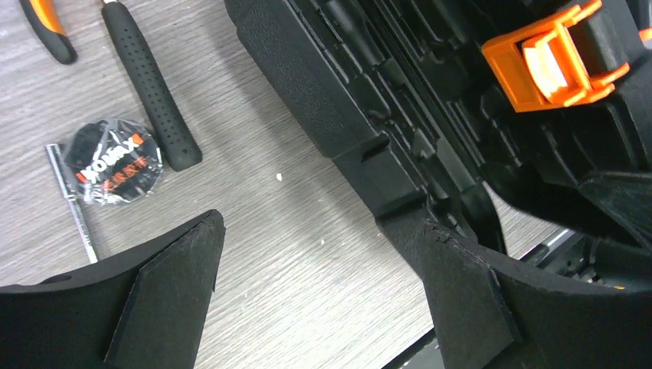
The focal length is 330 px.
Which way must the camera pan, right or left, for the orange latch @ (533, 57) to leave the frame without ever passing the middle? left
In a left-right flipped copy of this image, is the gripper to the right or left of the orange latch? right
